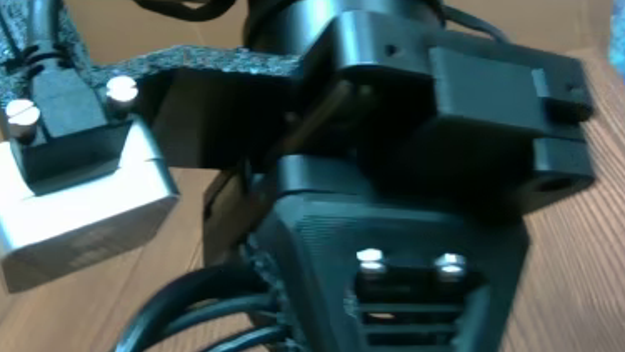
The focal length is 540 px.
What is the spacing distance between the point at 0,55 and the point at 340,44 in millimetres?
70

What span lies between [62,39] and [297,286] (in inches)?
2.97

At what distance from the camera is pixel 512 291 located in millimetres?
139

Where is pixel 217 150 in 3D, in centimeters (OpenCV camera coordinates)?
(-2.6, -0.7, 14.4)

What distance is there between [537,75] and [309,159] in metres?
0.053

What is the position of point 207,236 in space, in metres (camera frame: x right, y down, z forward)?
(-0.033, 0.019, 0.168)

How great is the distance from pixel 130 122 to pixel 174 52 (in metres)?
0.019

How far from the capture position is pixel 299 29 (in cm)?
14.8

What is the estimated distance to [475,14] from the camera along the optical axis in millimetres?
852

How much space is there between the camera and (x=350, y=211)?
12.6 cm

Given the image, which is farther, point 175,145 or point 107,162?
point 175,145

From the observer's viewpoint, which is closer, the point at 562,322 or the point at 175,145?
the point at 175,145

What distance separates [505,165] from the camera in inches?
5.19

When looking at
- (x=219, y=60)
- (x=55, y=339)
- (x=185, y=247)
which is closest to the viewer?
(x=219, y=60)

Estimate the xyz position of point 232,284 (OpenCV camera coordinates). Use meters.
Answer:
(-0.021, 0.028, 0.137)

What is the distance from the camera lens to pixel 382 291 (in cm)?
13.1

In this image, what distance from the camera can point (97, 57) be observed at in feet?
3.088

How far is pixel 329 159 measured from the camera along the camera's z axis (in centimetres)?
13.2

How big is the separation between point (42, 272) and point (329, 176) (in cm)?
6.8

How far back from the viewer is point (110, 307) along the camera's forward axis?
0.624 meters

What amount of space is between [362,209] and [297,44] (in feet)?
0.161

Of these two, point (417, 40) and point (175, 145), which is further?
point (175, 145)

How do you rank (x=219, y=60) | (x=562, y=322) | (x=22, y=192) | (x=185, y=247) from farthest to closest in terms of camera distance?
(x=185, y=247) > (x=562, y=322) > (x=219, y=60) > (x=22, y=192)
